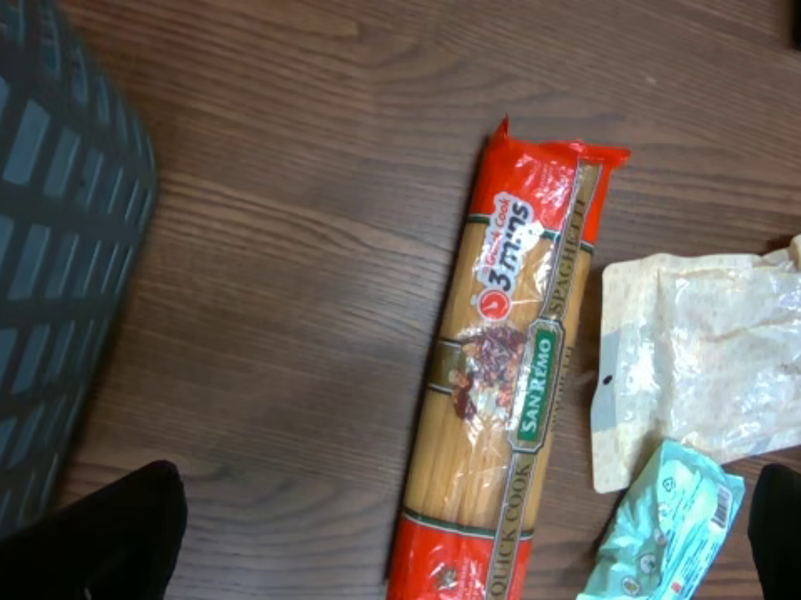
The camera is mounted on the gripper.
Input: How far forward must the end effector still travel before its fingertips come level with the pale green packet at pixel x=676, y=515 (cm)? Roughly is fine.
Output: approx. 18 cm
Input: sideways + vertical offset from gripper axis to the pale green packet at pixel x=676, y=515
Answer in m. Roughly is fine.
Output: right 0.14 m, down 0.20 m
